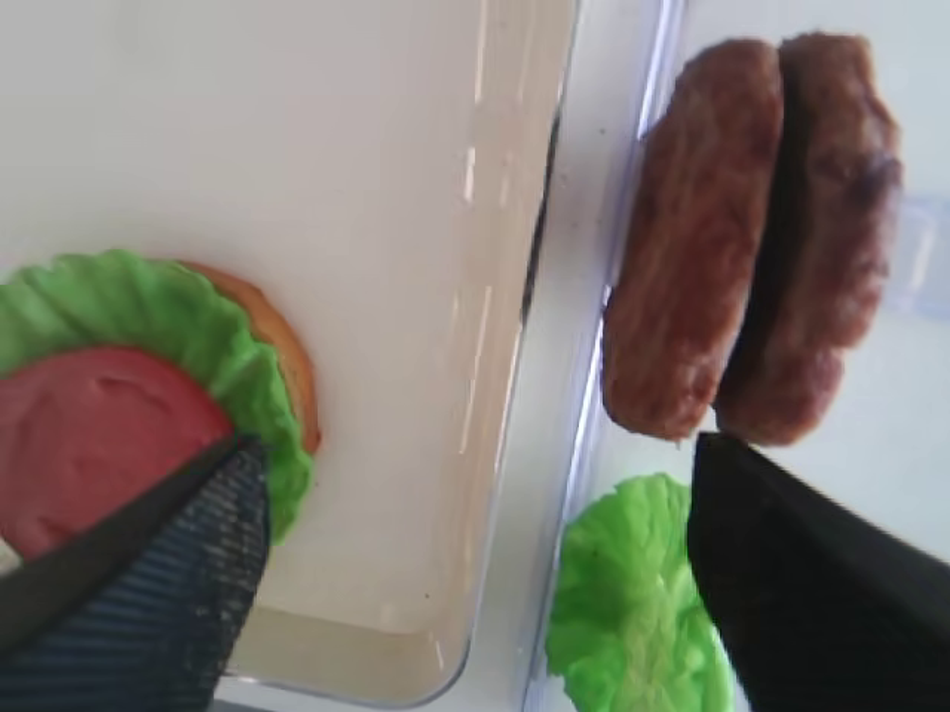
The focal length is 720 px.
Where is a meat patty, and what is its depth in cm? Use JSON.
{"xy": [680, 292], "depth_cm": 13.7}
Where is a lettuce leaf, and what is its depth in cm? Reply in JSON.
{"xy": [634, 645], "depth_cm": 22.3}
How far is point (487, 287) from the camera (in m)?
0.229
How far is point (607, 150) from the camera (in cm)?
21.8
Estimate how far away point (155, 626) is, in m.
0.083
